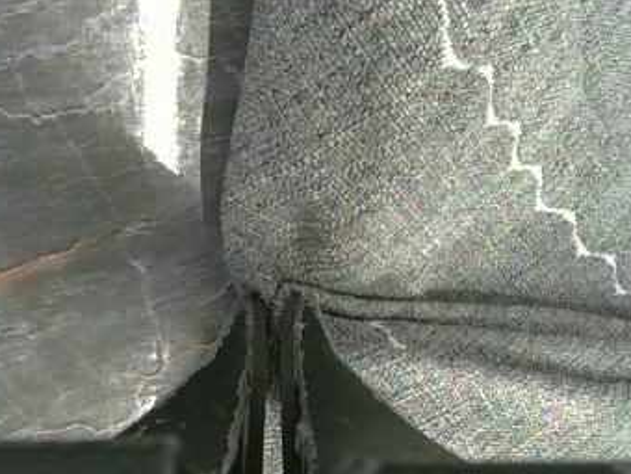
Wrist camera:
### Can you tell how far the spot at pixel column 340, row 127 is from the camera (centimetres)?
Its depth is about 13.1 cm.

### between the spot at pixel column 301, row 342 and the spot at pixel column 182, row 359 which is further from camera
Looks like the spot at pixel column 182, row 359.

### Of the two, the spot at pixel column 99, row 296 and the spot at pixel column 10, row 93, which one is farther back?
That's the spot at pixel column 99, row 296.

### Order the spot at pixel column 433, row 47 and the spot at pixel column 576, row 290 by distance to the camera: which is closest?
The spot at pixel column 433, row 47, it seems.

### In the actual world, the spot at pixel column 99, row 296 is how far from the spot at pixel column 182, row 359 (centimetres)?
It's about 2.5 cm.

